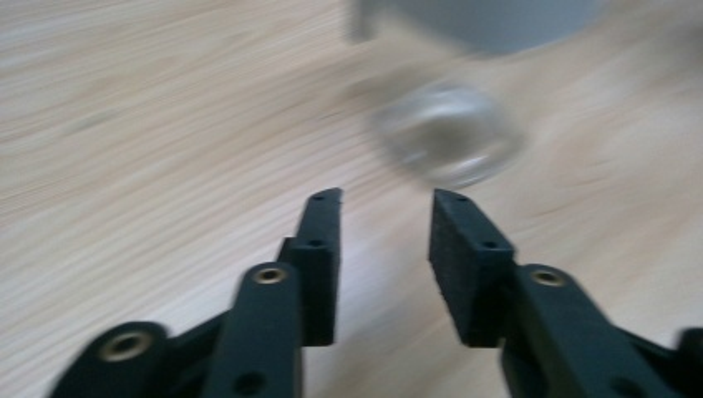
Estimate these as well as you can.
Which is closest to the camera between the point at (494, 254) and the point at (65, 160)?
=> point at (494, 254)
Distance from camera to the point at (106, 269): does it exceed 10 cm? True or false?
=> True
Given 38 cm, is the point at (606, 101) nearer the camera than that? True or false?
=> True
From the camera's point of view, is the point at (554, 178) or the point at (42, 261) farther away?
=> point at (554, 178)
